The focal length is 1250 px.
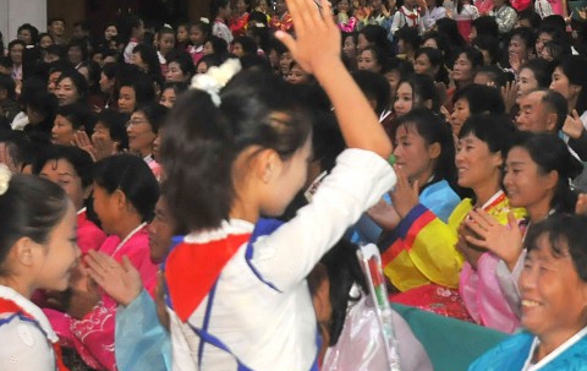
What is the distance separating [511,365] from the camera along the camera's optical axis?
2548 mm

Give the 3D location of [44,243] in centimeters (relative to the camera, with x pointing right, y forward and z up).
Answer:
(-47, 242, -11)

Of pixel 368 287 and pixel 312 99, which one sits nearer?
pixel 368 287

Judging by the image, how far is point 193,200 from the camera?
187cm

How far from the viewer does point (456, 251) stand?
11.9 feet

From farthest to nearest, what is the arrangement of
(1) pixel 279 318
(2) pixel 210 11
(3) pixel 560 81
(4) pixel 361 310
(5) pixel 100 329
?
(2) pixel 210 11 → (3) pixel 560 81 → (5) pixel 100 329 → (4) pixel 361 310 → (1) pixel 279 318

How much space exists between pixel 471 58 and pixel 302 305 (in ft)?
20.7

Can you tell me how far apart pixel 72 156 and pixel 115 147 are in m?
1.46

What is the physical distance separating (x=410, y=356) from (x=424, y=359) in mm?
65

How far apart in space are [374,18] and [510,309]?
32.3 feet

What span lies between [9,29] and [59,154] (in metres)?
12.0

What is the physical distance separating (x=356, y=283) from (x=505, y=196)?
56.6 inches

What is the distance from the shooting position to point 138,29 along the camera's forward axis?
1331 centimetres

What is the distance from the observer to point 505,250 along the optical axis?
9.99ft

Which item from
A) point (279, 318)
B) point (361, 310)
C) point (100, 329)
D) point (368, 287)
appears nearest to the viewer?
point (279, 318)

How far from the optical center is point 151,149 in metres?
5.64

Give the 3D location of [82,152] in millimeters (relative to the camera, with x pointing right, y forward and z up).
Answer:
(-732, 4431, 113)

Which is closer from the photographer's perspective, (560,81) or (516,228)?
(516,228)

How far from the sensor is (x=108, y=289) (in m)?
2.79

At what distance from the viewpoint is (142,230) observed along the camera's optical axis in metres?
3.73

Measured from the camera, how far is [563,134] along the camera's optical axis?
5627 mm

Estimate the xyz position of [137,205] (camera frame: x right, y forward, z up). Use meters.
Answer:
(-0.46, 3.75, -0.06)

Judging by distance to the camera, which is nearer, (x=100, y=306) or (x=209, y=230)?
(x=209, y=230)
